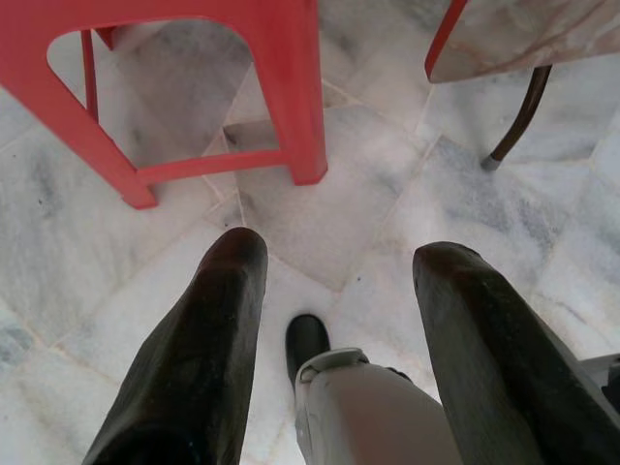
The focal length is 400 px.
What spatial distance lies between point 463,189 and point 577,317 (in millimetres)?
288

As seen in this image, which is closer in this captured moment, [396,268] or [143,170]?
[143,170]

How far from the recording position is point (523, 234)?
0.674 m

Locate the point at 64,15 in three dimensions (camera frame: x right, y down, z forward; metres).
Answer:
(-0.162, -0.144, 0.256)

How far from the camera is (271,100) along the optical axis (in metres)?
0.401

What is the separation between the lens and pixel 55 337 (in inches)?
24.54

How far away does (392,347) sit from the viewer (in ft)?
2.099

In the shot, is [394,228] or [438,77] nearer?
[438,77]

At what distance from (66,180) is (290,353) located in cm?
47.1

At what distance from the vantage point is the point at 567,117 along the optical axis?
70.2 cm

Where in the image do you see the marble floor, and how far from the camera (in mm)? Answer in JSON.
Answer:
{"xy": [321, 209], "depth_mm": 664}

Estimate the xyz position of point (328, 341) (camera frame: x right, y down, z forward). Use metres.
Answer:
(0.027, 0.174, 0.636)

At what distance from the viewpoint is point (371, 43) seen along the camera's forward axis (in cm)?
70.9

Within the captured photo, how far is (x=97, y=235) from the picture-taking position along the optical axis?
2.120 ft

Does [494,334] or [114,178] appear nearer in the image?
[494,334]

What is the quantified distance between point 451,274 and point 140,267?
64.1 centimetres

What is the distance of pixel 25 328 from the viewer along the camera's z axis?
0.624 m

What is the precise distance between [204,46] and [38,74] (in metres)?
0.431
